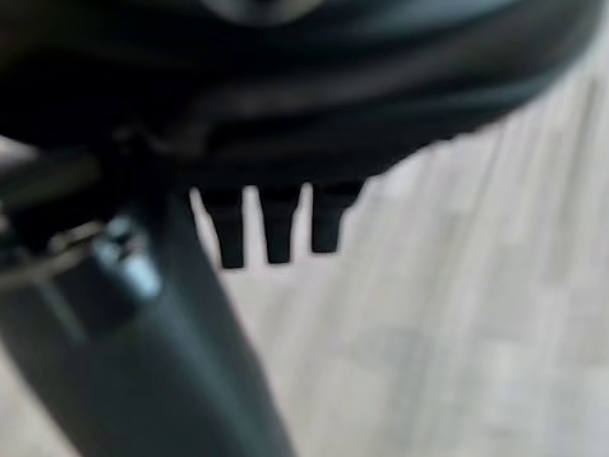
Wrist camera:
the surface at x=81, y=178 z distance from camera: 6.1cm.
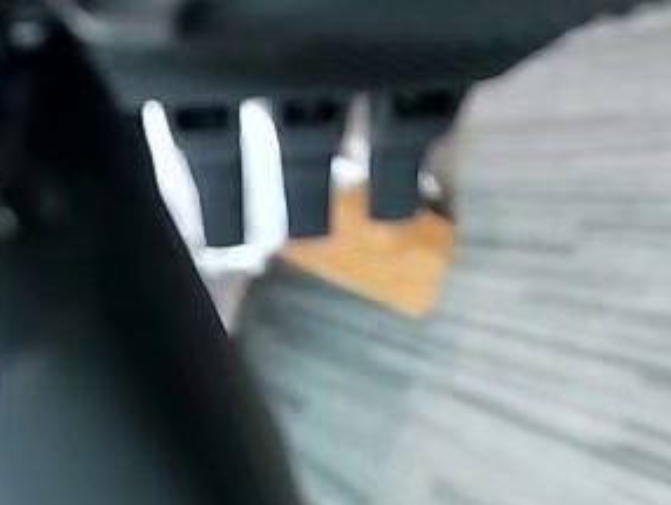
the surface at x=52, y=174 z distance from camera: 7.5cm.
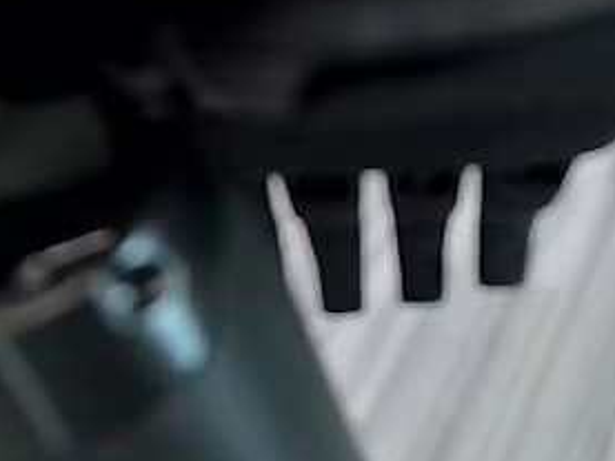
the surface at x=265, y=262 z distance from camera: 8.0cm.
